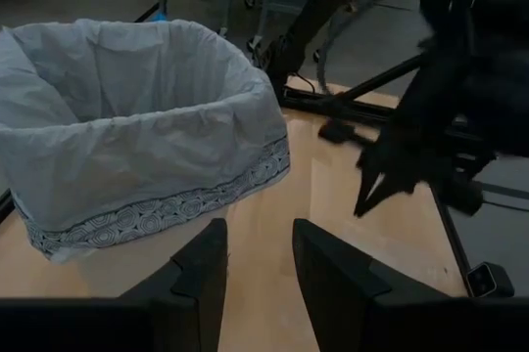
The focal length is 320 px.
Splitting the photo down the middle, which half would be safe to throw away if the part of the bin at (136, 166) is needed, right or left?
right
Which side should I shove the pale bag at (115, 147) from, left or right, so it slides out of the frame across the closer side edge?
right
